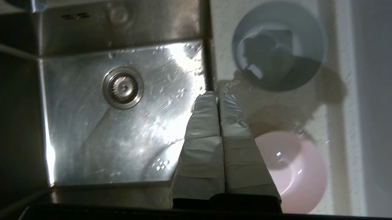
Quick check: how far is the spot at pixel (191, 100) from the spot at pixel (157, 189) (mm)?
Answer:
249
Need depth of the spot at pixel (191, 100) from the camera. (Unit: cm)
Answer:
51.0
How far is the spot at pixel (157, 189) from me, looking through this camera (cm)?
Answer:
50.4
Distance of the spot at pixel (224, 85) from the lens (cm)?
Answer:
30.6
